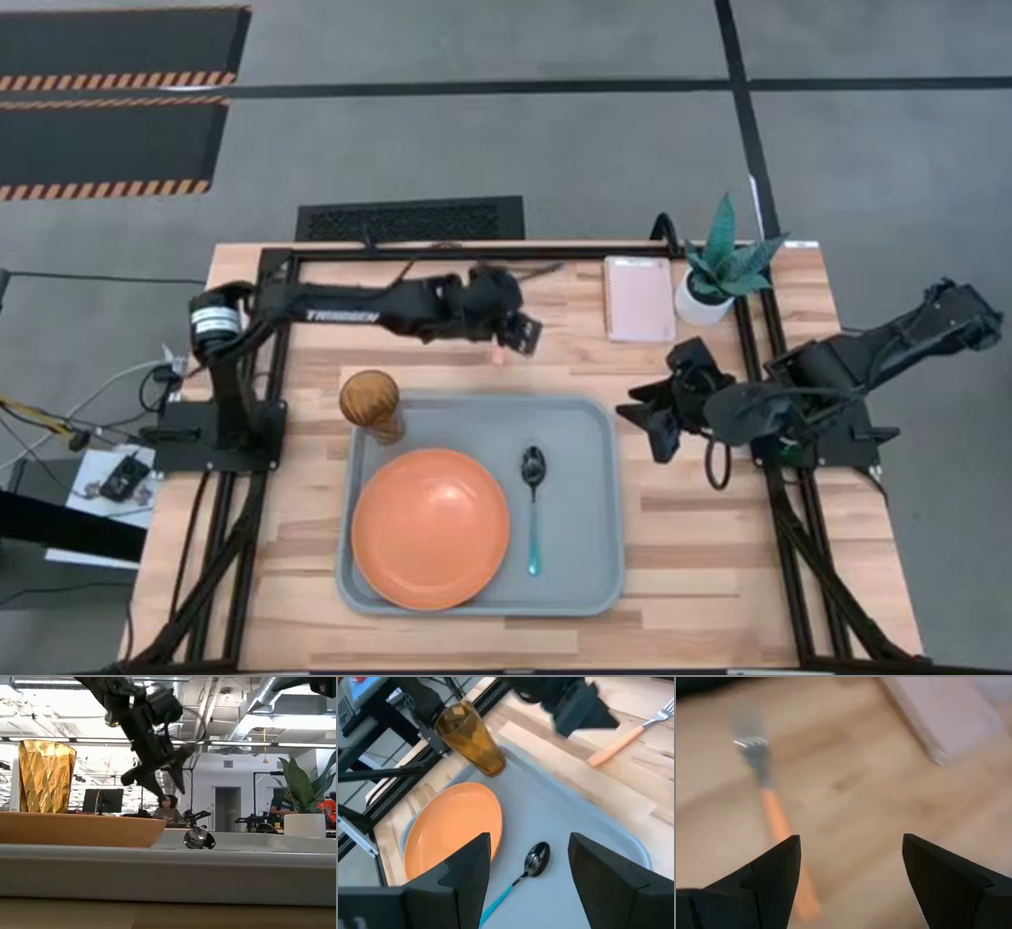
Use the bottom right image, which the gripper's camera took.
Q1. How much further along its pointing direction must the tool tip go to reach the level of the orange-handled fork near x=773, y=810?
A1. Only counting the approach direction, the orange-handled fork near x=773, y=810 is forward of the fingertip plane by 3.3 inches.

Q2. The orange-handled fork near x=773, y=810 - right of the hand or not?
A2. no

